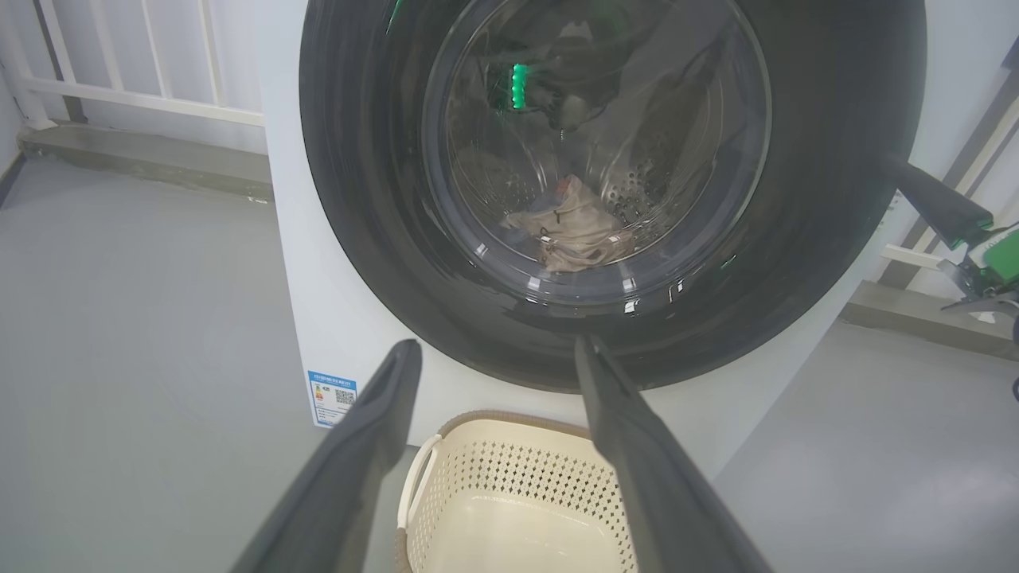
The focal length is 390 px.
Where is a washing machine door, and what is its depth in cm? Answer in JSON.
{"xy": [358, 200], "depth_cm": 35.4}
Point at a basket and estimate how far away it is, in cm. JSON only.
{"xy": [509, 494], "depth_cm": 56.1}
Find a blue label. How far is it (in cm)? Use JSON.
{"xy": [332, 398], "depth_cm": 54.4}
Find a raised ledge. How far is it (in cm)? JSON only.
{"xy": [144, 162], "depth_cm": 123.3}
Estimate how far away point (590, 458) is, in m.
0.515
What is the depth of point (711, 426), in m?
0.496
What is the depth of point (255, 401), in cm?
62.9
